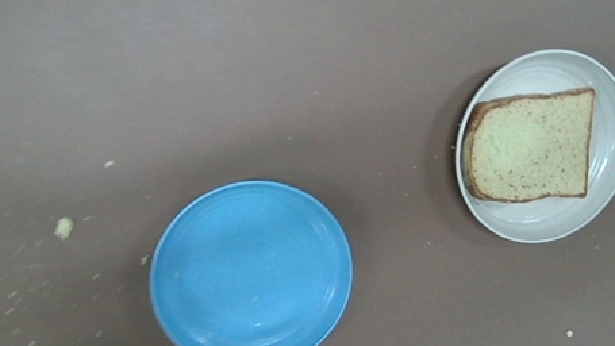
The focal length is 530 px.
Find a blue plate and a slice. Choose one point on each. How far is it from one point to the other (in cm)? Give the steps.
Blue plate: at (252, 266), depth ≈ 53.1 cm
Slice: at (527, 139), depth ≈ 53.0 cm
Difference in the image plane ≈ 30.9 cm
Depth difference = 53.1 − 53.0 = 0.1 cm
Distance = √(difference in the image plane² + depth difference²) = √(30.9² + 0.1²) = 30.9 cm
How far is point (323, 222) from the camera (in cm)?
52.2
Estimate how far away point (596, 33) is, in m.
0.541
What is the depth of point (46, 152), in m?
0.481
